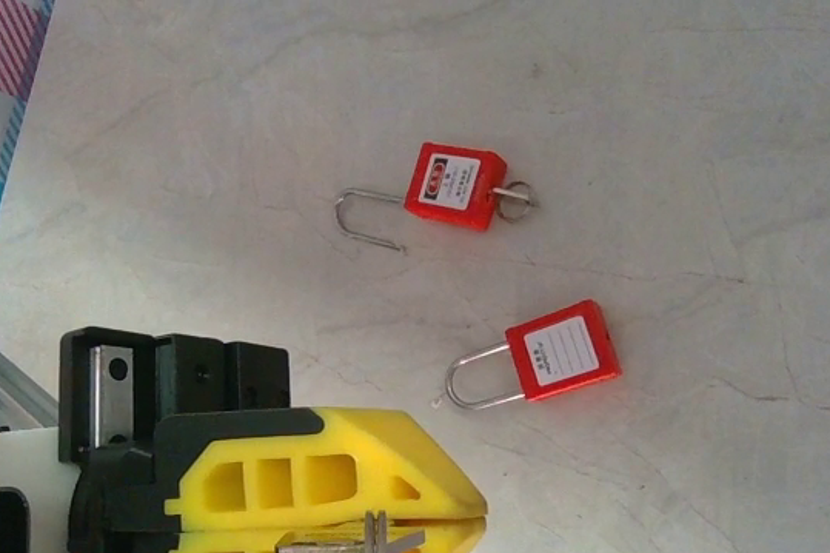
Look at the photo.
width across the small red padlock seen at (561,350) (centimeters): 3.8
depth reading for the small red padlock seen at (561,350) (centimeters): 29.2
